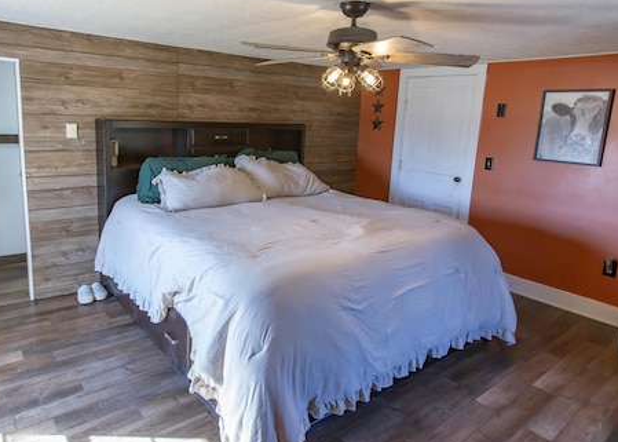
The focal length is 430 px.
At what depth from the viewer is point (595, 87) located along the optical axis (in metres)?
3.36

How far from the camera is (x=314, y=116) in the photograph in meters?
4.78

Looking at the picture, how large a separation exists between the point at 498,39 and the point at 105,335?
3.35 m

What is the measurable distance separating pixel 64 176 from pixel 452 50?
3220 millimetres

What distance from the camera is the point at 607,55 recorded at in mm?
3261

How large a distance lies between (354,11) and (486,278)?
1827 millimetres

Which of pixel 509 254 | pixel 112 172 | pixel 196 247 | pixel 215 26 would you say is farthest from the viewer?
pixel 509 254

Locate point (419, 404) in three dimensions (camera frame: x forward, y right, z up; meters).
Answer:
(2.45, 0.60, -1.00)

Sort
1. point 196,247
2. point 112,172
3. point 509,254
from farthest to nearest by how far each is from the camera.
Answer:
point 509,254, point 112,172, point 196,247

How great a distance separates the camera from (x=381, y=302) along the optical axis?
2208 mm

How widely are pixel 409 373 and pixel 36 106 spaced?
3.16 metres

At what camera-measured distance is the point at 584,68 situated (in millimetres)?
3390

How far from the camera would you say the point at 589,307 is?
362 centimetres

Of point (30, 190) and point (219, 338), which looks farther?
point (30, 190)

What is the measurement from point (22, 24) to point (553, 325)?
4528 mm

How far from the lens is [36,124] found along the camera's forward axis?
3040 mm

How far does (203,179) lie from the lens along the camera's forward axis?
319 cm

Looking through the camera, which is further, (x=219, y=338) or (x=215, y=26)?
(x=215, y=26)

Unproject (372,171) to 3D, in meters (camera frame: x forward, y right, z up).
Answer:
(5.20, 0.77, 0.62)

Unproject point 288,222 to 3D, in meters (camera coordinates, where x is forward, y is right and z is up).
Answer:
(2.80, -0.14, 0.00)

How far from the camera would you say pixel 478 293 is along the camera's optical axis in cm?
275

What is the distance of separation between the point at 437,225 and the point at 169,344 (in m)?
1.80

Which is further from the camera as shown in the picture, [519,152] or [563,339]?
[519,152]
